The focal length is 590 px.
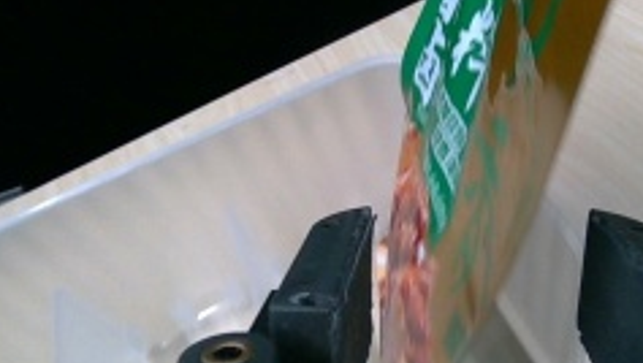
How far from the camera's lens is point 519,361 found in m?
0.229

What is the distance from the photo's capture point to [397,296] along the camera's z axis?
7.03 inches

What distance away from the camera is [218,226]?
266 millimetres

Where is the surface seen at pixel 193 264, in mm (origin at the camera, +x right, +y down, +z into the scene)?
(-55, 37, 274)

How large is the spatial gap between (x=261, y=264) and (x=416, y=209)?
4.94 inches

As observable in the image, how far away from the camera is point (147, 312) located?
0.282 metres

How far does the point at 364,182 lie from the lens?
276 millimetres

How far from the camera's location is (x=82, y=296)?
0.266 meters

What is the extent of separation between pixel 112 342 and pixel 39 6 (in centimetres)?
54.9

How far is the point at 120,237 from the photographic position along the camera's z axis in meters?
0.255

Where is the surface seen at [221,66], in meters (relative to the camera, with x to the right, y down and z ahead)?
(-0.129, -0.153, 0.828)

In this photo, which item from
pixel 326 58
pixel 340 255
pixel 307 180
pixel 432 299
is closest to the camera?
pixel 340 255

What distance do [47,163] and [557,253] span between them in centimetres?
77.4

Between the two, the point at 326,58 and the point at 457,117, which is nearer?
the point at 457,117

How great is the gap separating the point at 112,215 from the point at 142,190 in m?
0.016

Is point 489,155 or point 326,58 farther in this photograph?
point 326,58

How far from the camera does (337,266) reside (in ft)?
0.273

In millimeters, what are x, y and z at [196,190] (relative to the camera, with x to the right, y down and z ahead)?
(-50, 4, 253)

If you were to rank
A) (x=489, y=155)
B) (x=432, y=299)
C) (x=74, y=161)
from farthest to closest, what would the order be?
(x=74, y=161) > (x=432, y=299) > (x=489, y=155)

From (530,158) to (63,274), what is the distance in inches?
8.70

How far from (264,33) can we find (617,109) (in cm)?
58.4

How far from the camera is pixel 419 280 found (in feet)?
0.528

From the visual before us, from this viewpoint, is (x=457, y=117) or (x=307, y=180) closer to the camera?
(x=457, y=117)
